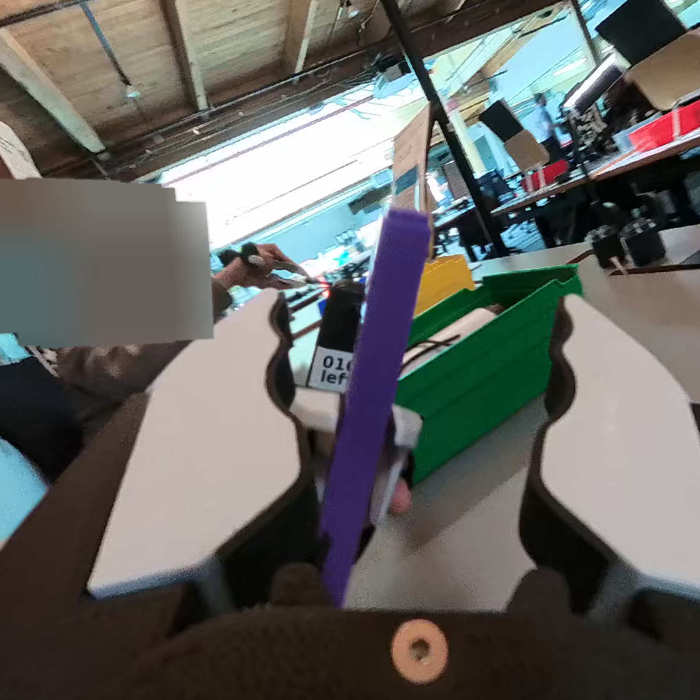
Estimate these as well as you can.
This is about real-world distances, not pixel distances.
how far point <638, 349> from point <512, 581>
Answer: 10 in
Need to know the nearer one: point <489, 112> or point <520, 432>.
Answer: point <520, 432>
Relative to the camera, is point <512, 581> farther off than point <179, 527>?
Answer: yes
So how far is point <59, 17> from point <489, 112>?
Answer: 131 in
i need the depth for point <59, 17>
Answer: 150 in
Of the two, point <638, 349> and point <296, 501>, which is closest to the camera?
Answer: point <296, 501>
